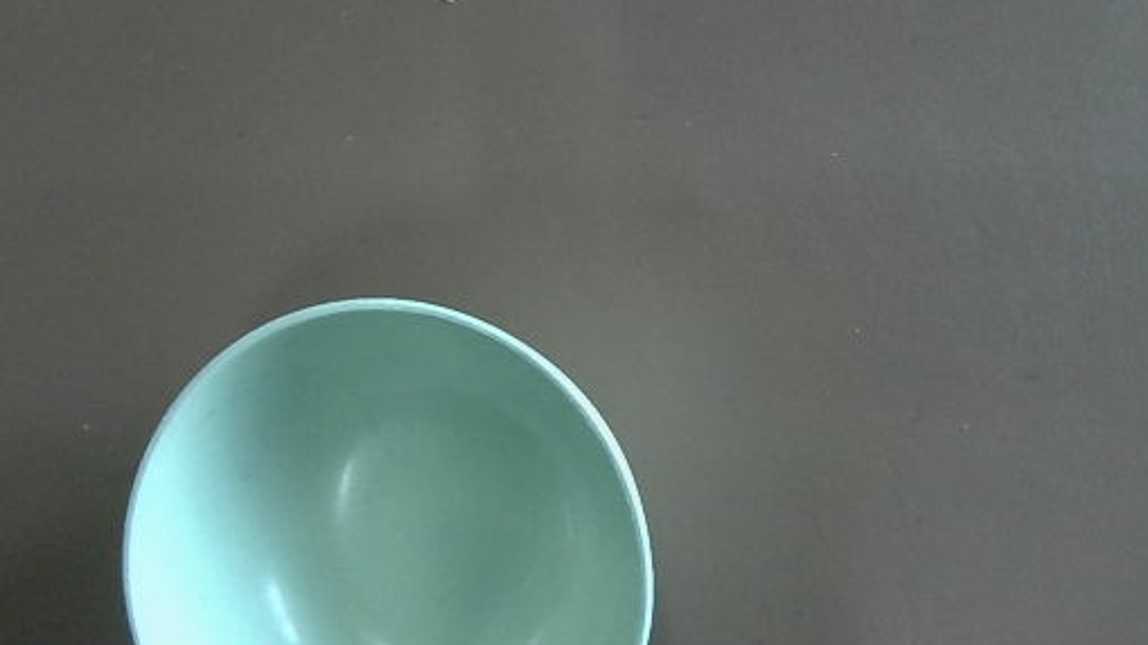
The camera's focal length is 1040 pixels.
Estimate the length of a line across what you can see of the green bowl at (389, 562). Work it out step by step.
Real span ≈ 13.5 cm
Opposite edges: (125, 567), (650, 567)
Span in the image = 650 - 125 = 525 px
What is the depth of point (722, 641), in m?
0.30
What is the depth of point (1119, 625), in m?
0.29
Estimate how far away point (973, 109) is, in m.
0.29
